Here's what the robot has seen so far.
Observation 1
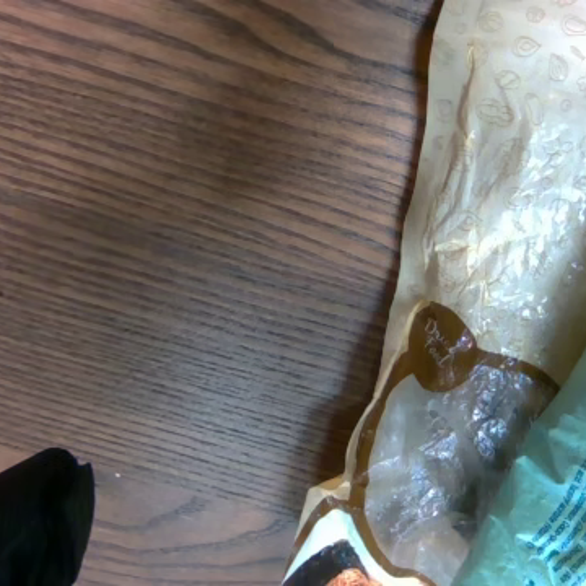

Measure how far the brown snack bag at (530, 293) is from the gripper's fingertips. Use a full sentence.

Measured at the fingertips, my distance to the brown snack bag at (530, 293) is 6.4 cm.

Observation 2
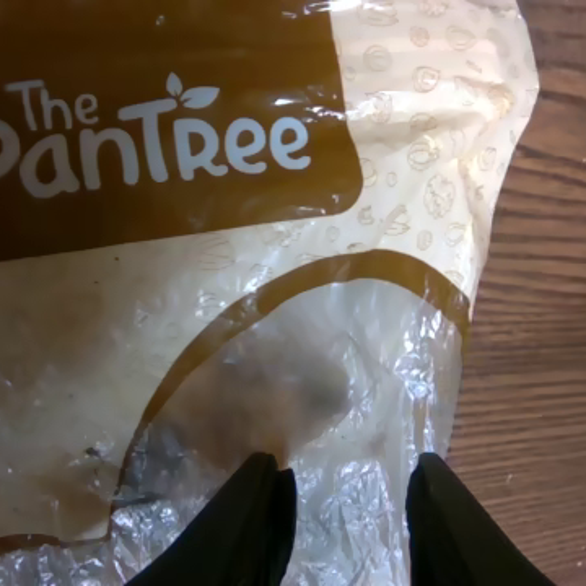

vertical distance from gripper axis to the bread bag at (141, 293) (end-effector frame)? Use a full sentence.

In the wrist camera image, the vertical offset of the bread bag at (141, 293) from the gripper's pointing line is 2.7 cm up.

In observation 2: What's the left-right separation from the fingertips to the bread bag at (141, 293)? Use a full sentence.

The arm's lateral step to align the jaws with the bread bag at (141, 293) is 3.7 cm left.

